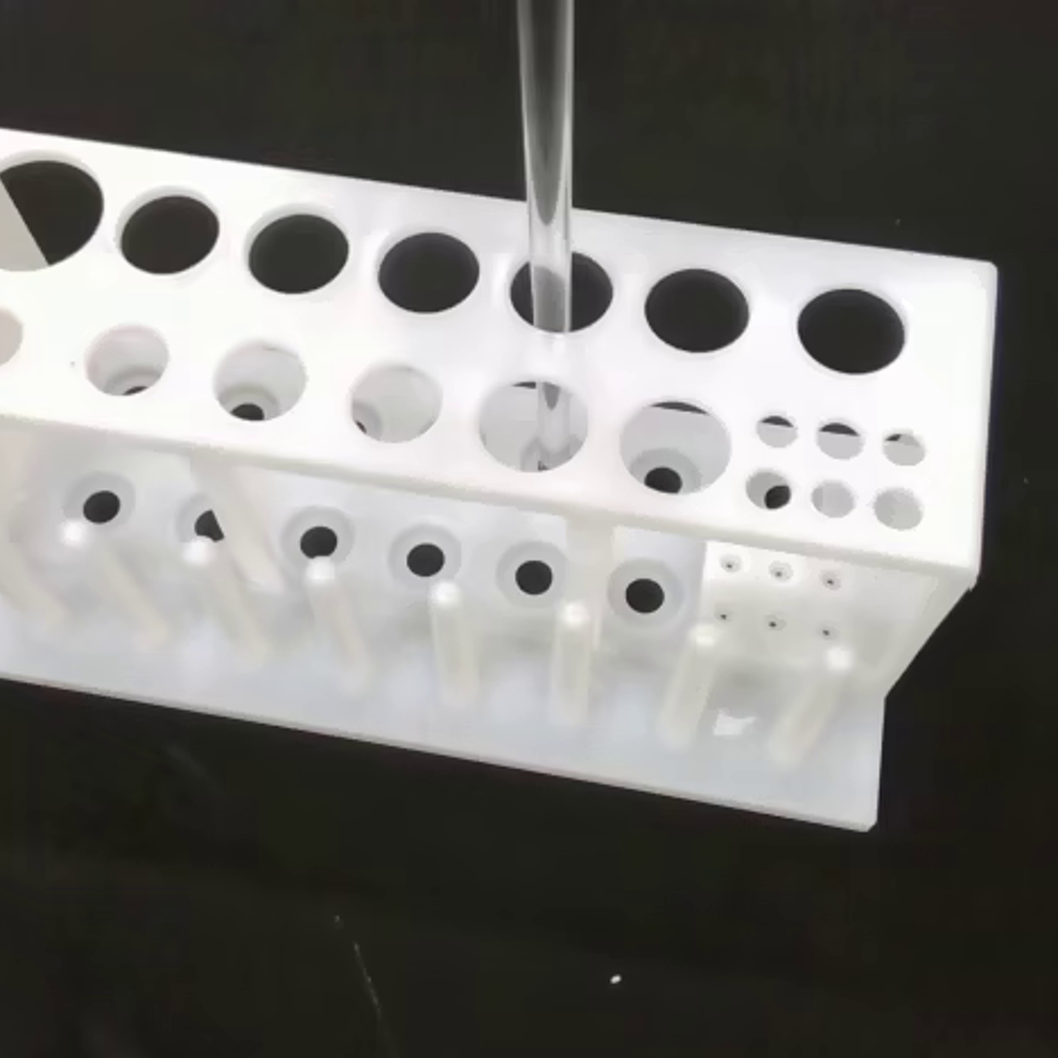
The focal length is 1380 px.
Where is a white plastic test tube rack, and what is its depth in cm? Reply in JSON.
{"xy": [220, 430], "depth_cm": 27.7}
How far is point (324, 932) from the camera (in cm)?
32.3
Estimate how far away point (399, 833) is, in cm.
33.1
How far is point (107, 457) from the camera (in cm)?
37.0
